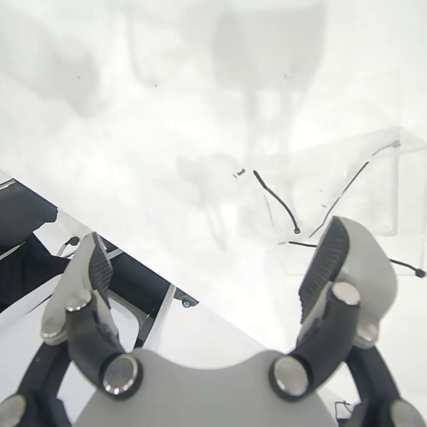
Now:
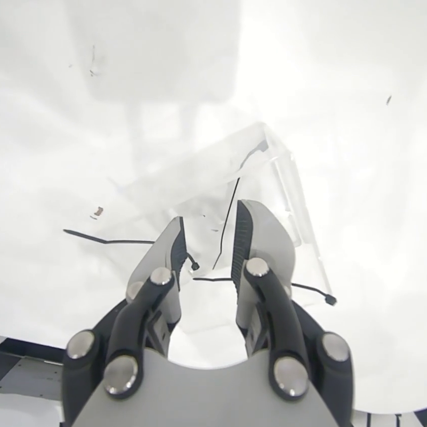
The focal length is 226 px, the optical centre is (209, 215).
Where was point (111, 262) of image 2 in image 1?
[232, 212]
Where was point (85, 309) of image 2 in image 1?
[194, 246]
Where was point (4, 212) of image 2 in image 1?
[181, 159]
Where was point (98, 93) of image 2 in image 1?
[283, 90]
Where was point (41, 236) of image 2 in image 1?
[194, 181]
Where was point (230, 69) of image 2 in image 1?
[389, 83]
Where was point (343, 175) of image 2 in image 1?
out of view
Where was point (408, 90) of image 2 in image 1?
out of view
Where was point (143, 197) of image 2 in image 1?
[280, 167]
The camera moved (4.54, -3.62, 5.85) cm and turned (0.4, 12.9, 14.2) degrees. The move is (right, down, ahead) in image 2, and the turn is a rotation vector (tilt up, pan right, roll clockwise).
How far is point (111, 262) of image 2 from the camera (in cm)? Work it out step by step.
In image 1: (232, 212)
Lens distortion: small
With the camera's turn undone = (232, 212) rotated by (-0.4, -12.9, -14.2) degrees = (180, 214)
Parallax in x = 180 - 111 = 69 px
Pixels from centre = 180 - 209 = -29 px
Depth = (focal length × move right - pixels from centre × move ahead) / parallax = (226 × 4.54 - (-29) × 5.85) / 69 = (1026.04 - (-169.65)) / 69 = 1195.69 / 69 = 17.3 cm
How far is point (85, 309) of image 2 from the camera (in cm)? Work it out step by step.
In image 1: (194, 246)
Lens distortion: small
With the camera's turn undone = (194, 246) rotated by (-0.4, -12.9, -14.2) degrees = (150, 258)
Parallax in x = 150 - 85 = 65 px
Pixels from centre = 150 - 209 = -59 px
Depth = (focal length × move right - pixels from centre × move ahead) / parallax = (226 × 4.54 - (-59) × 5.85) / 65 = (1026.04 - (-345.15)) / 65 = 1371.19 / 65 = 21.1 cm
